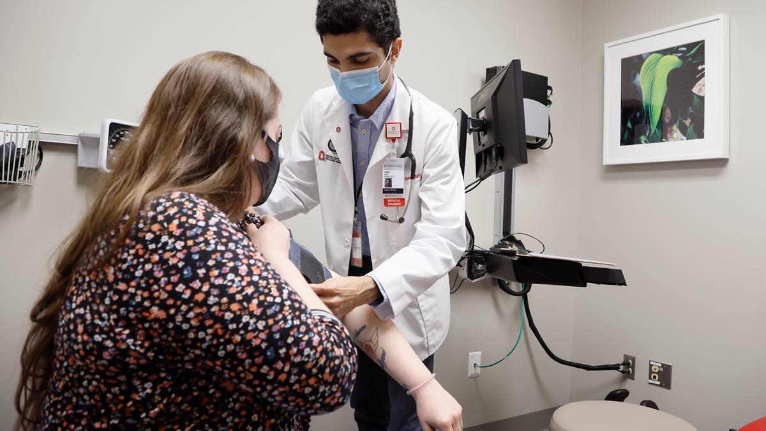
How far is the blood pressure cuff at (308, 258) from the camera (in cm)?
100.9
